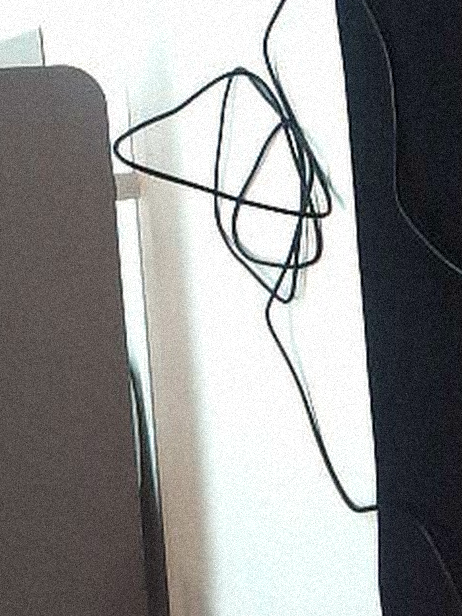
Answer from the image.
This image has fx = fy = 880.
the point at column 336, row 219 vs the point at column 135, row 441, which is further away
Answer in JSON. {"estimate": "point at column 135, row 441"}
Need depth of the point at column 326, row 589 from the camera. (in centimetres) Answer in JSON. {"estimate_cm": 54.1}
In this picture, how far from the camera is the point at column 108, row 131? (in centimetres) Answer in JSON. {"estimate_cm": 71.5}
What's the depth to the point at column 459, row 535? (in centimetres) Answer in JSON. {"estimate_cm": 40.1}
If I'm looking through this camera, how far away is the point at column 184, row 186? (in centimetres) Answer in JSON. {"estimate_cm": 64.1}
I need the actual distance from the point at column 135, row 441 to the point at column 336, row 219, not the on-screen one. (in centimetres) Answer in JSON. {"estimate_cm": 37.9}
